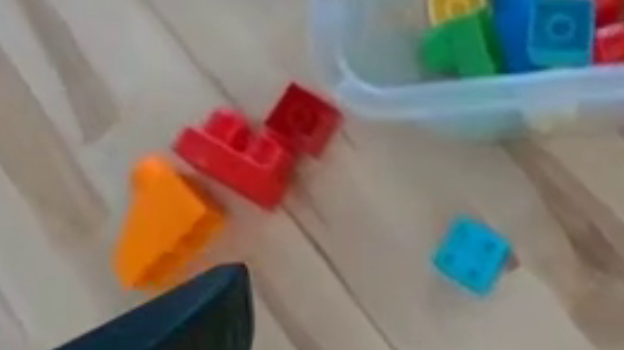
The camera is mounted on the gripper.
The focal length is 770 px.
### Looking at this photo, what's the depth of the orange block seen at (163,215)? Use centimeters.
47.0 centimeters.

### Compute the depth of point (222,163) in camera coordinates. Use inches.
18.2 inches.

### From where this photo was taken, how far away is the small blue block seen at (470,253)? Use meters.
0.409 meters.

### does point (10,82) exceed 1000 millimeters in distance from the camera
No.

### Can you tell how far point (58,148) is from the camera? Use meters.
0.544 meters.

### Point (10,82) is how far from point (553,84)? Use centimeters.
40.7 centimeters.

